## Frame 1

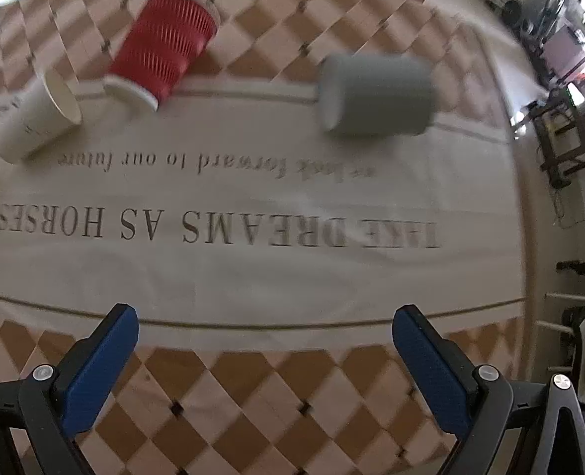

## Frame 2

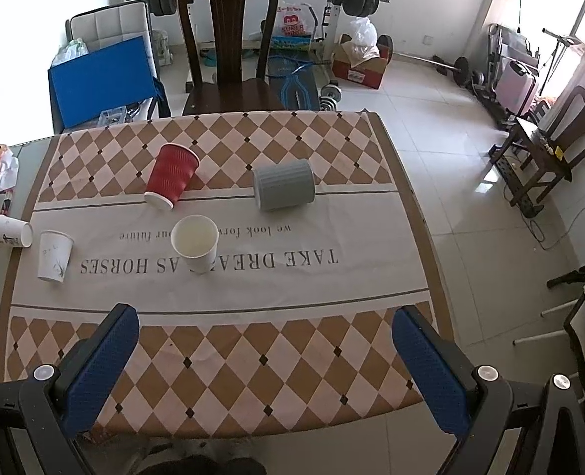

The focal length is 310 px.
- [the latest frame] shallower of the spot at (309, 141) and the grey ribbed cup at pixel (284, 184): The grey ribbed cup at pixel (284, 184).
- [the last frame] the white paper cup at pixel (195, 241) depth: 48 cm.
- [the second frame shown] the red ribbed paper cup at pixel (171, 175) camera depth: 53 cm.
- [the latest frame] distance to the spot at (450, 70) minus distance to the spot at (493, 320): 112 cm.
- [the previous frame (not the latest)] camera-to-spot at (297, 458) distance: 26 cm.
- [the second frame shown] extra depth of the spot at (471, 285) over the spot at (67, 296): 94 cm.
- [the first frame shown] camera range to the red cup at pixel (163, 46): 22 cm.
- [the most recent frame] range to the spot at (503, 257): 151 cm.
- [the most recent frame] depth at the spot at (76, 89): 93 cm.
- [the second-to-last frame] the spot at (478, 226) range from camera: 34 cm.
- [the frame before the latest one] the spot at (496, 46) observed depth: 42 cm.
